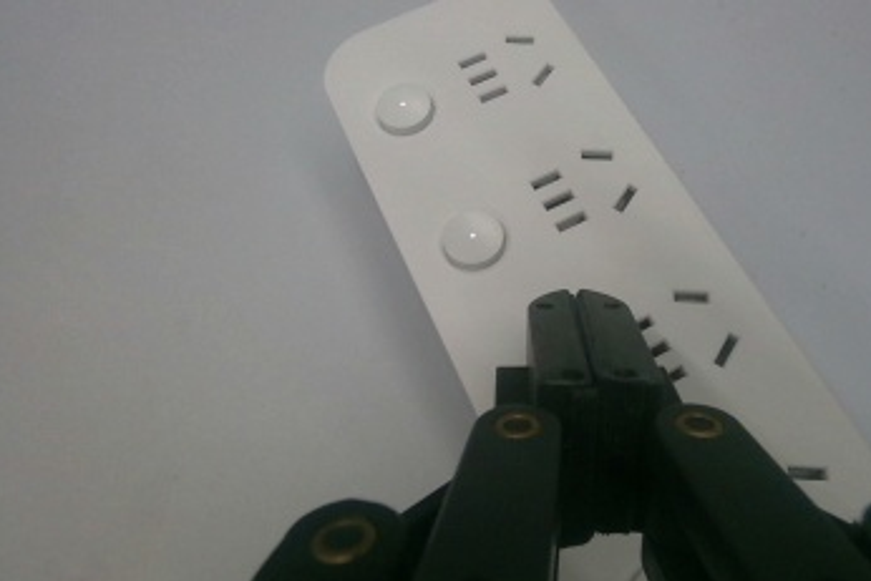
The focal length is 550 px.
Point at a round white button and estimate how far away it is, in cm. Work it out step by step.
Pixel: (404, 106)
Edges: (379, 122), (428, 97)
Apparent size = √((428 - 379)² + (122 - 97)²) = 55 px
Real size ≈ 1.4 cm
Depth = focal length · real size / apparent size = 550 · 1.4 / 55 = 14.0 cm
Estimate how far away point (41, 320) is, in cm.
15.7
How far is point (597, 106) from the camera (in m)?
0.136
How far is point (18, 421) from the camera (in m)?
0.147
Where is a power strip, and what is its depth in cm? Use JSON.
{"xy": [534, 199], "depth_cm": 12.8}
